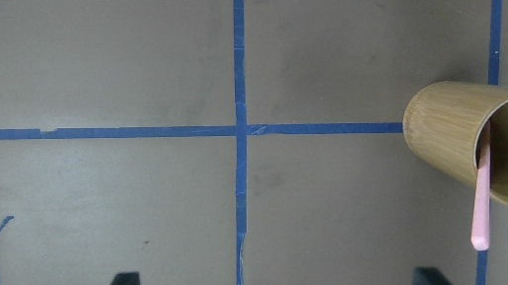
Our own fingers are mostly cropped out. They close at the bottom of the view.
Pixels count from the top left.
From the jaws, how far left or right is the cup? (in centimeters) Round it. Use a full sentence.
Centering the tool tip on the cup calls for a sideways translation of 15 centimetres to the right.
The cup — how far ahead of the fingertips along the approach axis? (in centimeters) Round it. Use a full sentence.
Looking down the gripper's axis, the fingertips are behind the cup by 20 centimetres.
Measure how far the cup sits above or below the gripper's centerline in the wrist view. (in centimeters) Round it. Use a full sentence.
In the end effector's frame, the cup's up/down displacement from the approach line is 4 centimetres up.
